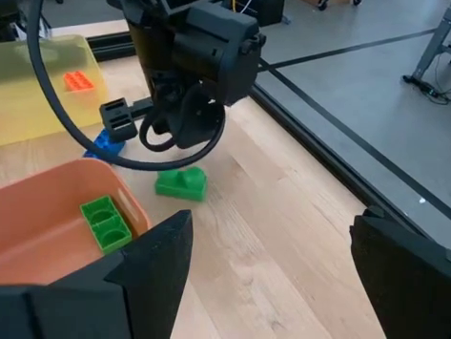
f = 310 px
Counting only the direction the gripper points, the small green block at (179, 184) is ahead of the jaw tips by 26.2 centimeters.
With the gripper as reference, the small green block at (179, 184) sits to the left.
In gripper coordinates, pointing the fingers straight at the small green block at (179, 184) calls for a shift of 8.6 centimeters left and 10.1 centimeters down.
